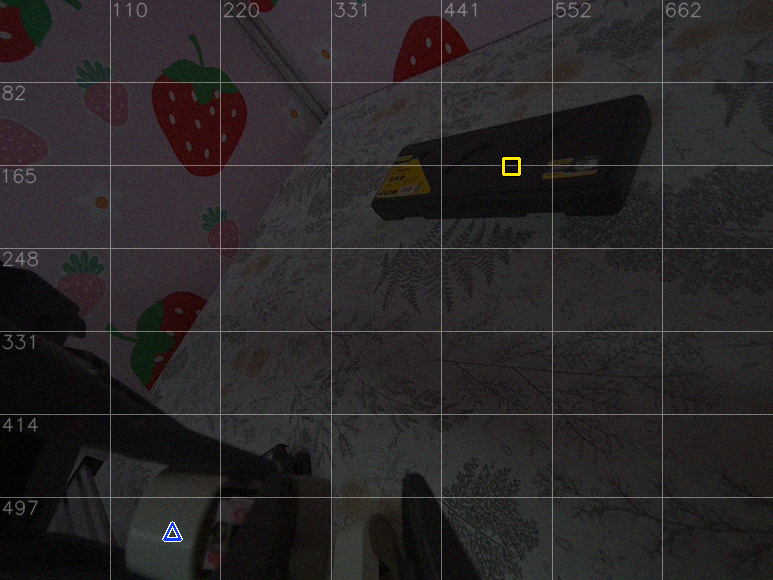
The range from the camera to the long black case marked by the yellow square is 35.1 cm.
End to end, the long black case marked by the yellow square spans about 24.4 cm.
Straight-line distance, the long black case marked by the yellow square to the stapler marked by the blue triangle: 34.4 cm.
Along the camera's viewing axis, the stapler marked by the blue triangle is 8.6 cm out.
